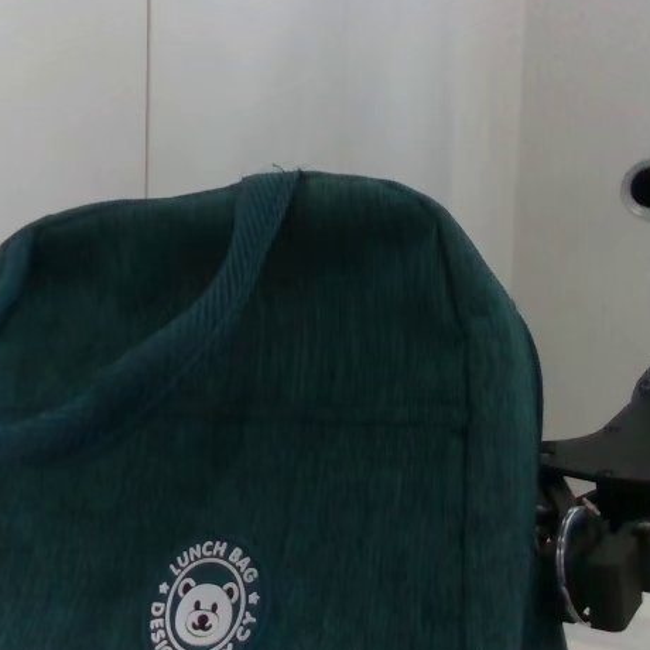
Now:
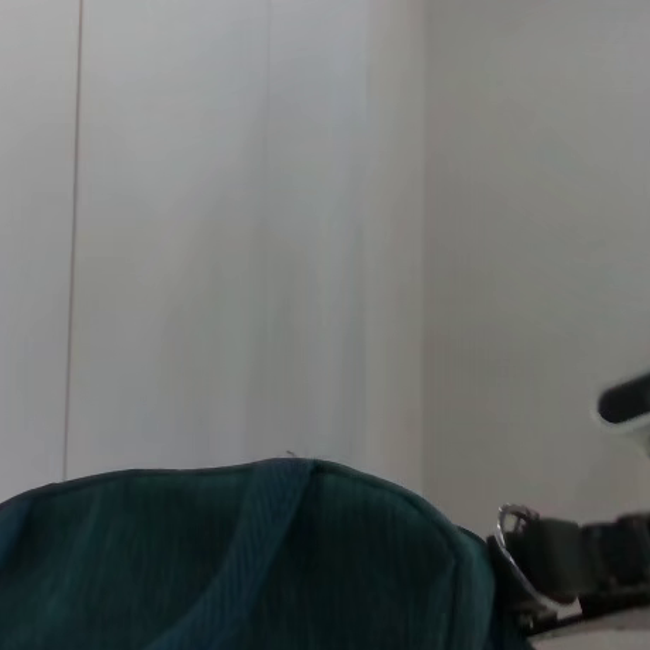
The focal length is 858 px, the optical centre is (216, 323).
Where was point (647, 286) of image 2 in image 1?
out of view
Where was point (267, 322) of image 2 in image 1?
[348, 157]
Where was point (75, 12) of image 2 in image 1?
out of view
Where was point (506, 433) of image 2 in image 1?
[601, 277]
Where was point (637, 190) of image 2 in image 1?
out of view
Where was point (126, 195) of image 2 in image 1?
[202, 21]
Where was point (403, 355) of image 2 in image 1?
[495, 199]
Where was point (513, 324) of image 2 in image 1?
[615, 165]
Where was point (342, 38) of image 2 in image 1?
out of view
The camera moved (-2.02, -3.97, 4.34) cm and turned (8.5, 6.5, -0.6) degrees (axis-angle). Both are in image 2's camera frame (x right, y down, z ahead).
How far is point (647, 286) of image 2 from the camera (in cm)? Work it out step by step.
Match in image 1: out of view, so can't triangulate
Depth ≈ 151.2 cm
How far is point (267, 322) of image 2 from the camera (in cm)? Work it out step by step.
Match in image 1: (348, 157)
Lens distortion: small
With the camera's turn undone = (348, 157) rotated by (-8.5, -6.5, 0.6) degrees = (249, 288)
Parallax in y = 288 − 322 = -34 px
Pixels from centre = 288 − 323 = -35 px
Depth = (focal length × move down − pixels from centre × move ahead) / parallax = (858 × (-3.97) − (-35) × 4.34) / (-34) = (-3406.26 − (-151.9)) / (-34) = -3254.36 / (-34) = 95.7 cm
